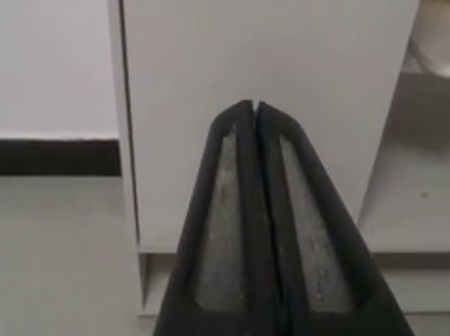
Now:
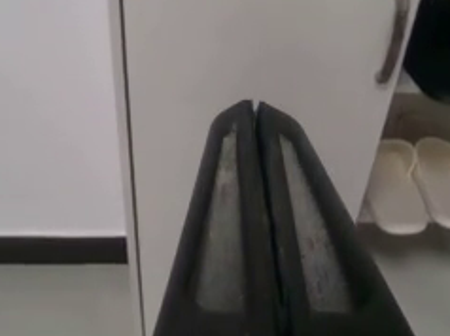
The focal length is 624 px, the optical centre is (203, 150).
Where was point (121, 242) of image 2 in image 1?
[114, 148]
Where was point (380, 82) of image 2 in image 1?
out of view
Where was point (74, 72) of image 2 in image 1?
out of view
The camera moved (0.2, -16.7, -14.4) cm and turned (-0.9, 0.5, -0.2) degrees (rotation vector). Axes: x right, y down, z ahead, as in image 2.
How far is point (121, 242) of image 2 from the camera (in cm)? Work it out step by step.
Same point in image 1: (114, 148)
Lens distortion: small
With the camera's turn undone = (114, 148) rotated by (0.9, -0.5, 0.2) degrees = (108, 138)
Parallax in y = 138 - 242 = -104 px
Pixels from centre = 138 - 150 = -12 px
Depth = (focal length · move down - pixels from centre · move ahead) / parallax = (624 · (-16.7) - (-12) · (-14.4)) / (-104) = (-10420.8 - 172.8) / (-104) = -10593.6 / (-104) = 101.9 cm
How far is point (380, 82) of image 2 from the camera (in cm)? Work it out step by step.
Same point in image 1: out of view, so can't triangulate
Estimated depth ≈ 50.4 cm
